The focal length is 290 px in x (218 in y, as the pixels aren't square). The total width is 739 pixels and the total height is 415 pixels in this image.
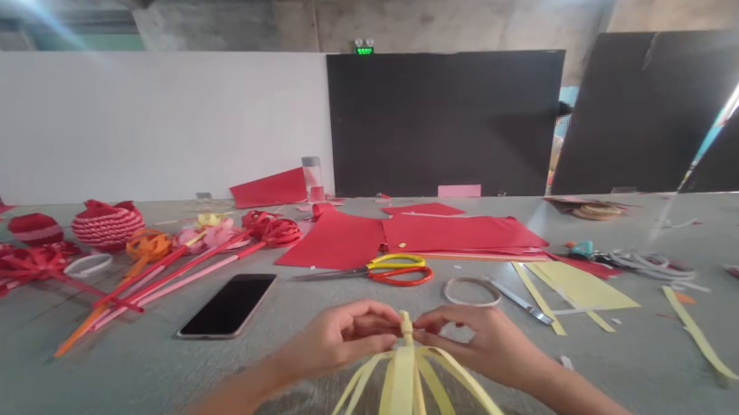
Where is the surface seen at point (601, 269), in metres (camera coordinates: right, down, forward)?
(0.410, 0.146, 0.486)

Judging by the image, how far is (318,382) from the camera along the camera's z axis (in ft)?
0.913

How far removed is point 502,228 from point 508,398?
48.3 cm

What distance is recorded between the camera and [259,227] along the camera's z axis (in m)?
0.654

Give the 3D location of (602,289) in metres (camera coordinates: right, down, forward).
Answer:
(0.364, 0.170, 0.424)

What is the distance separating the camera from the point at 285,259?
0.560m

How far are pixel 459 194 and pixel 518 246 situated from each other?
48.4 cm

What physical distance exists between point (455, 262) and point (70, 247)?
0.821 metres

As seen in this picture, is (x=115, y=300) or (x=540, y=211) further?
(x=540, y=211)

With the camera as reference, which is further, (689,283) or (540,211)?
(540,211)

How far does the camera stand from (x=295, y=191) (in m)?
1.002

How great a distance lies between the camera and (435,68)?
1002 millimetres

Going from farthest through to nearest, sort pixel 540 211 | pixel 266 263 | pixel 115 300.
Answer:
1. pixel 540 211
2. pixel 266 263
3. pixel 115 300

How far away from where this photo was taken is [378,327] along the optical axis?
266 mm

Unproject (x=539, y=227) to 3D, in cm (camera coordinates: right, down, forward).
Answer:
(42.5, 6.8, 70.2)

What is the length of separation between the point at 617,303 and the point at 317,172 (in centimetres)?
84.3

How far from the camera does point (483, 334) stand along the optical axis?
22.4cm

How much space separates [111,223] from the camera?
2.040 feet

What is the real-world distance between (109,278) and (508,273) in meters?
0.709

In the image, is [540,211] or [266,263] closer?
[266,263]

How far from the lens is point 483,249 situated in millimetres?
567

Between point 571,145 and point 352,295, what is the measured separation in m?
0.942

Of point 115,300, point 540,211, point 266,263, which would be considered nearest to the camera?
point 115,300
